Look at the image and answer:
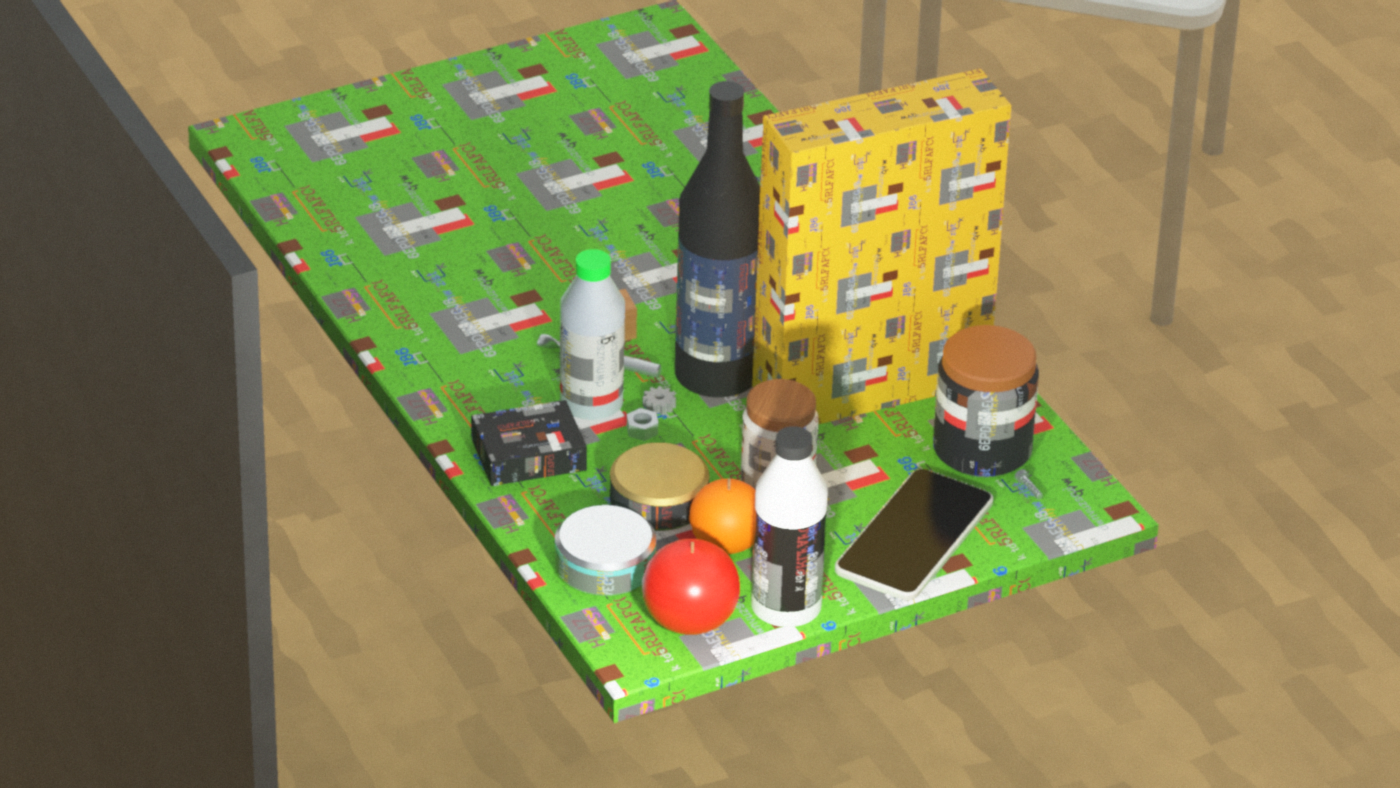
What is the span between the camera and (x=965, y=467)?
4072 mm

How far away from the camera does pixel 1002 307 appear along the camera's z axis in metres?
5.79

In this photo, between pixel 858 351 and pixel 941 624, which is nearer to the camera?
pixel 858 351

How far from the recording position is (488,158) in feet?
14.58

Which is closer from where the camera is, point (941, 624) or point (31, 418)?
point (31, 418)

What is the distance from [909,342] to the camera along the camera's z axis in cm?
411.9

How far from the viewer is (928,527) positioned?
4.01 m

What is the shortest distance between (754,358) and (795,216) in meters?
0.20

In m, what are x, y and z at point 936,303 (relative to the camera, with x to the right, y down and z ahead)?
(0.206, -0.079, 4.105)

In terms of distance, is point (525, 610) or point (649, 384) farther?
point (525, 610)

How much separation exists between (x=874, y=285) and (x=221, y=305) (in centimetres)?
80.7

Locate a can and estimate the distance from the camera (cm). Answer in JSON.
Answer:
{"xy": [658, 483], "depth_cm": 400.8}

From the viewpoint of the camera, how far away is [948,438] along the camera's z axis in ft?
13.34

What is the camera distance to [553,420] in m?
4.08

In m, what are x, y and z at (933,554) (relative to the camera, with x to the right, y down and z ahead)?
(0.198, 0.136, 3.984)

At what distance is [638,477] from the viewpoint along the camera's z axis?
4014 mm

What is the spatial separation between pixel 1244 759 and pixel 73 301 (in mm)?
1809

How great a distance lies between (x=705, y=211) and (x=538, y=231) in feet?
1.12

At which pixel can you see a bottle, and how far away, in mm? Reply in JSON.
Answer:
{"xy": [718, 258], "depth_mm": 4069}
